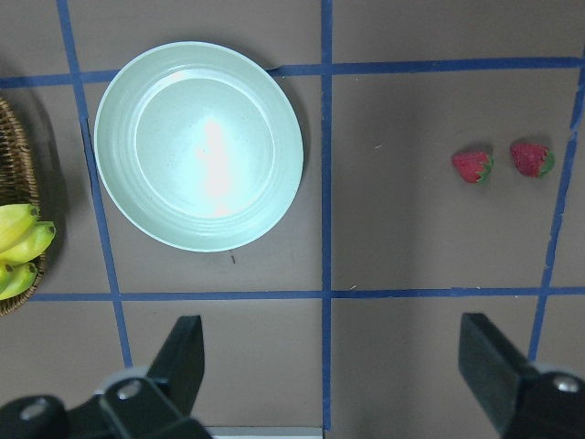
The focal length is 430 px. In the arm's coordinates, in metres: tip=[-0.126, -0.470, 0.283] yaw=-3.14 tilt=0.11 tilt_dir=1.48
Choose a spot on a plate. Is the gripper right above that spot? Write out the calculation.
Plate: pixel (197, 144)
Where the gripper would land: (320, 168)
Error right in the picture ≈ -0.119 m
Error up in the picture ≈ 0.027 m
Picture right, in the arm's axes = (cos(yaw), sin(yaw)) = (cos(-3.14), sin(-3.14)) = (-1.000, -0.002)
Picture up, in the arm's axes = (-sin(yaw), cos(yaw)) = (0.002, -1.000)
Move = error right · picture right + error up · picture up = -0.119 · (-1.000, -0.002) + 0.027 · (0.002, -1.000) = (0.119, -0.027) m
New position = tip + move = (-0.126, -0.470) + (0.119, -0.027) = (-0.007, -0.497) m
Distance to move = √(0.119² + (-0.027)²) = 0.122 m
Lined up (within 0.02 m)? 0.122 ≥ 0.02, so no
